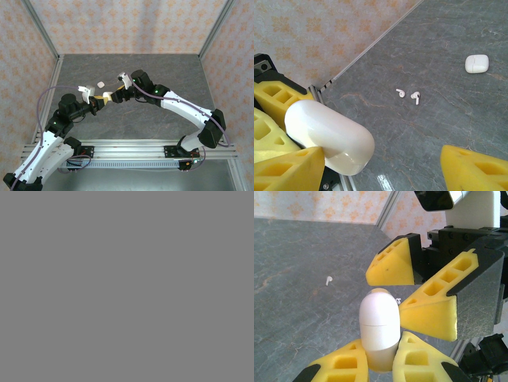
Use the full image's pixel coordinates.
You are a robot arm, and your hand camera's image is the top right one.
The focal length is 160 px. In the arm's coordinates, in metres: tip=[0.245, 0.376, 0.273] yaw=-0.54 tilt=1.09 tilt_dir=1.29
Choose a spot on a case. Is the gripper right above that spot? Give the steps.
Case: pixel (477, 64)
Going straight down, the gripper lands at: (445, 180)
Error right in the image ≈ 0.118 m
Error up in the image ≈ 0.216 m
Image right, in the arm's axes = (cos(yaw), sin(yaw)) = (cos(-0.54), sin(-0.54)) = (0.858, -0.514)
Image up, in the arm's axes = (-sin(yaw), cos(yaw)) = (0.514, 0.858)
Move = error right × image right + error up × image up = 0.118 × (0.858, -0.514) + 0.216 × (0.514, 0.858) = (0.212, 0.125) m
New position = tip + move = (0.245, 0.376) + (0.212, 0.125) = (0.457, 0.501) m
Length of the move = √(0.212² + 0.125²) = 0.246 m
Lined up (within 0.02 m)? 0.246 ≥ 0.02, so no
